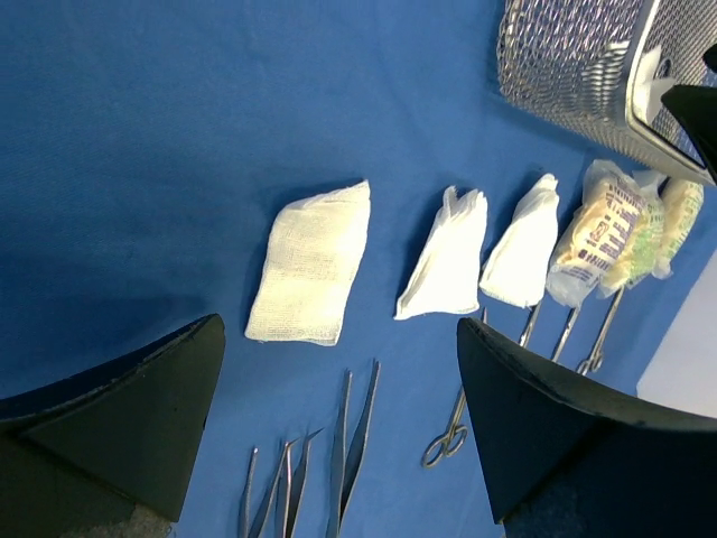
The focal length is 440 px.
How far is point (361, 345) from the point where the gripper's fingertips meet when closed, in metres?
0.081

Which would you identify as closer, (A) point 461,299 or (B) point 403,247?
(B) point 403,247

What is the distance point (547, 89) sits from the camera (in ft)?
0.623

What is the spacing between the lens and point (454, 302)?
240 millimetres

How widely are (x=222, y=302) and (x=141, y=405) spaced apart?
0.240ft

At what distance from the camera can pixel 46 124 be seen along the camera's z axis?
11.0cm

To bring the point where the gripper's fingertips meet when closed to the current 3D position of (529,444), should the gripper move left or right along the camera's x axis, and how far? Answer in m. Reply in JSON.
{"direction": "right", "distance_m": 0.040}

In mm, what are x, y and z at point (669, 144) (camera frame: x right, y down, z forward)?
(156, -65, 217)

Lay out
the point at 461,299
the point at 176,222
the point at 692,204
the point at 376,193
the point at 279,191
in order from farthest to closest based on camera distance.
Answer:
the point at 692,204 > the point at 461,299 > the point at 376,193 > the point at 279,191 > the point at 176,222

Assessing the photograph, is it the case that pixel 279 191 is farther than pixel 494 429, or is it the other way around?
pixel 279 191

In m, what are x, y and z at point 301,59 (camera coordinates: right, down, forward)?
(-0.018, -0.072, 0.147)

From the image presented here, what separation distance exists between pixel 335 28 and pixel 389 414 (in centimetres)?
21.2

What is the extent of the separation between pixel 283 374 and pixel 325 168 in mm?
93

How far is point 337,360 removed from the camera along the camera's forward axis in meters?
0.220

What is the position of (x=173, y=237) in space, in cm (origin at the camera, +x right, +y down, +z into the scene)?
(-5.9, -1.2, 14.2)

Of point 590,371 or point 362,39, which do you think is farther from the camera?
point 590,371

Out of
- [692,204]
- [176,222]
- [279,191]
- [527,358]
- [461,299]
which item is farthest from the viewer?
[692,204]

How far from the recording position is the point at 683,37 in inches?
13.51

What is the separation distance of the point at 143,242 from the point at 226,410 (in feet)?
0.274

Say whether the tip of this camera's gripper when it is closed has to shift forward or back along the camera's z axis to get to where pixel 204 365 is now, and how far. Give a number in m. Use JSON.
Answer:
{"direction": "back", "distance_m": 0.020}

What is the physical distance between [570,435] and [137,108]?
0.130 m

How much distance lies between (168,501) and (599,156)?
13.70 inches

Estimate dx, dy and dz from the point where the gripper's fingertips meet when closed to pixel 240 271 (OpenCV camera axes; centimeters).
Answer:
(-3.8, -1.8, 1.4)

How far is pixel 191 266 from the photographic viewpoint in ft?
0.491

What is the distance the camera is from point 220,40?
0.128 meters

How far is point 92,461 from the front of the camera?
0.076 meters

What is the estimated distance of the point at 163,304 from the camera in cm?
14.8
